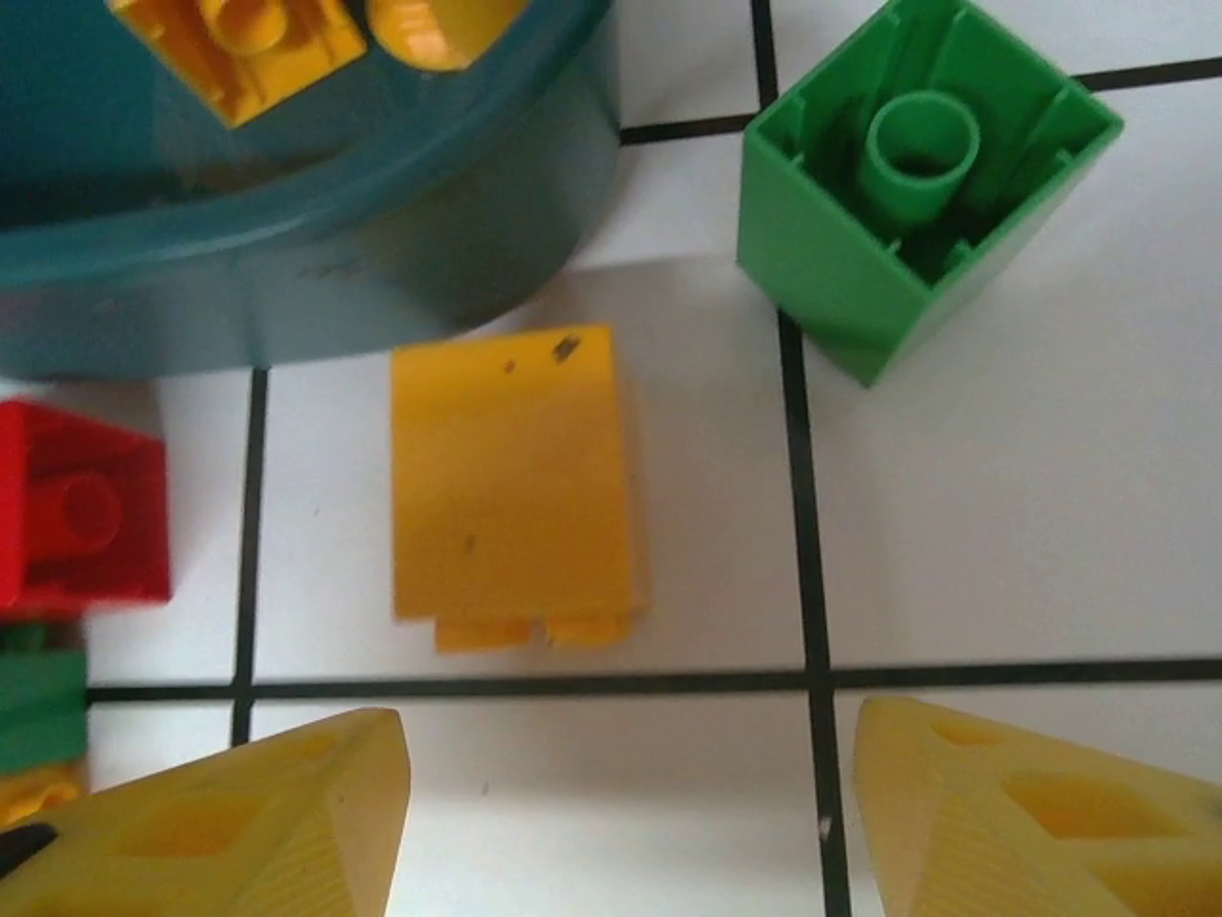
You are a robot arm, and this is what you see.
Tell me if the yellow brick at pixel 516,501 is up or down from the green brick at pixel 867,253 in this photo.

down

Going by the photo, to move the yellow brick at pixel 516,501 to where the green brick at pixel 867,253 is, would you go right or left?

right

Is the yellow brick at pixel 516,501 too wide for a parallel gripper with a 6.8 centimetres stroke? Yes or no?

no

